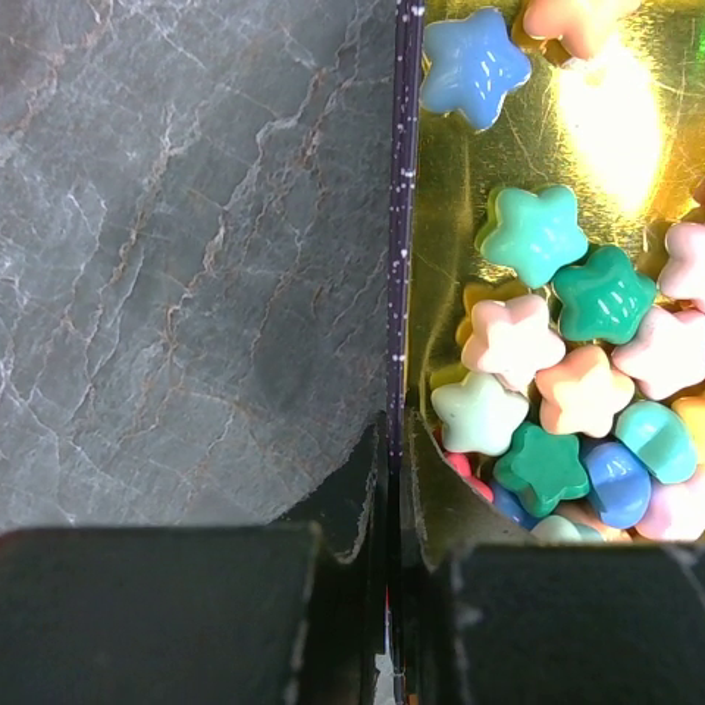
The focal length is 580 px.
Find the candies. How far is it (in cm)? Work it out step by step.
Position in the image: (586, 369)
Edges: (546, 428), (610, 364)
Size in the image = √((610 − 546)² + (428 − 364)²) = 91 px
Physical size ≈ 2.2 cm
Distance = focal length × physical size ÷ size in the image = 580 × 2.2 ÷ 91 = 14.0 cm
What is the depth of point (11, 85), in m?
0.150
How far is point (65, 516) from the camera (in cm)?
17.3
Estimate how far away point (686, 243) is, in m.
0.132
